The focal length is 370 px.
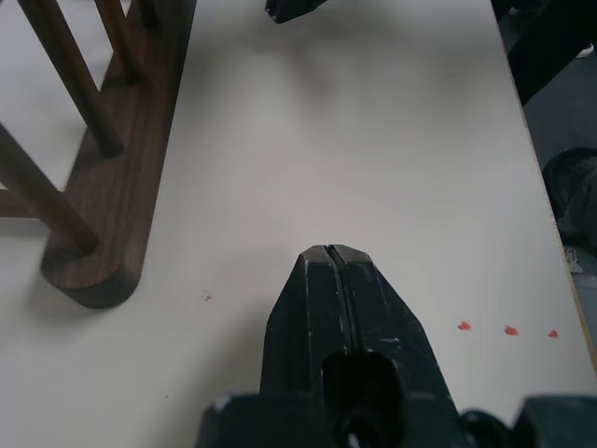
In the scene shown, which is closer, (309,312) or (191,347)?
(309,312)

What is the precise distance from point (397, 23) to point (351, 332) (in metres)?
0.196

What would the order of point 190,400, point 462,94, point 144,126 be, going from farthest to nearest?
1. point 462,94
2. point 144,126
3. point 190,400

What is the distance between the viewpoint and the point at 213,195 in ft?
0.476

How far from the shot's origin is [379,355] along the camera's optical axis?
0.060 metres

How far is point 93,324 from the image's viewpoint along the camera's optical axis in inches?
4.69

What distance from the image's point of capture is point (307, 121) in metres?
0.165

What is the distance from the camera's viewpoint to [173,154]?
0.154 meters

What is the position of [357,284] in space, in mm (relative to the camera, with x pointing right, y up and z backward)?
(12, -12, -74)

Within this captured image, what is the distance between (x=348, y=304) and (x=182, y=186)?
0.100m

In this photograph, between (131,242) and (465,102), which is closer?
(131,242)

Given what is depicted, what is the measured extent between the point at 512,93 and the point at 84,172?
19.8 cm

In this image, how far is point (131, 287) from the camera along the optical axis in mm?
122

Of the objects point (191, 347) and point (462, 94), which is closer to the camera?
point (191, 347)

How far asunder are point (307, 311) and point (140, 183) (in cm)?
9.1

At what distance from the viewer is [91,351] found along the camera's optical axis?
0.115m

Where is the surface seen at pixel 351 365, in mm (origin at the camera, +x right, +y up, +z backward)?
(9, -23, -61)

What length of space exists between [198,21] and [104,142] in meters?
0.107

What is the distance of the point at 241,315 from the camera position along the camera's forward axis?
12.3 centimetres

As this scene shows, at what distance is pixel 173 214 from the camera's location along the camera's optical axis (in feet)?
0.460

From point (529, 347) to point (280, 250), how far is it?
9.0 cm

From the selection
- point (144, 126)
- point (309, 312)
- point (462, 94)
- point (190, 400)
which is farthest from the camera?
point (462, 94)

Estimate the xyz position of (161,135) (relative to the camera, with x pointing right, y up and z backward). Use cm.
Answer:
(-5.6, 3.7, -14.9)
